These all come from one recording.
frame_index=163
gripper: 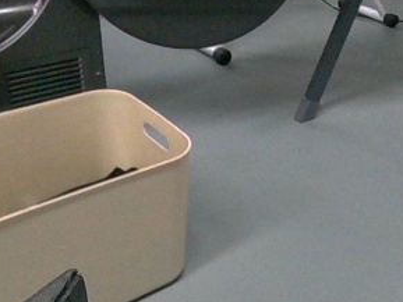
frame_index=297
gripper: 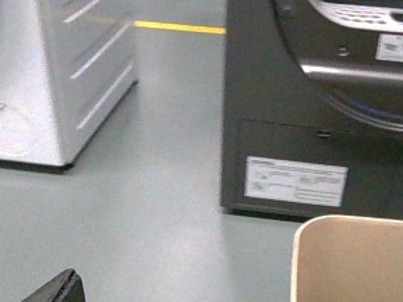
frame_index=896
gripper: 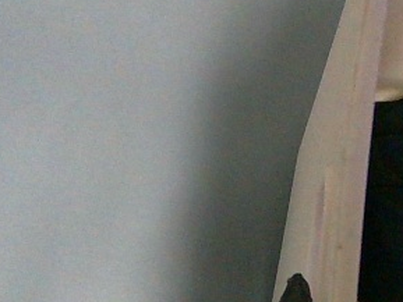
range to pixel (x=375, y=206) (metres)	0.243
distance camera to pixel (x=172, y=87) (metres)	0.299
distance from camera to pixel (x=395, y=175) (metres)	0.245
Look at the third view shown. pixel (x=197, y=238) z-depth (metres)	0.287
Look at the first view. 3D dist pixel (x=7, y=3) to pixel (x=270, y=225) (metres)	0.642
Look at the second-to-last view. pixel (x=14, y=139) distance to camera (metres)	1.155
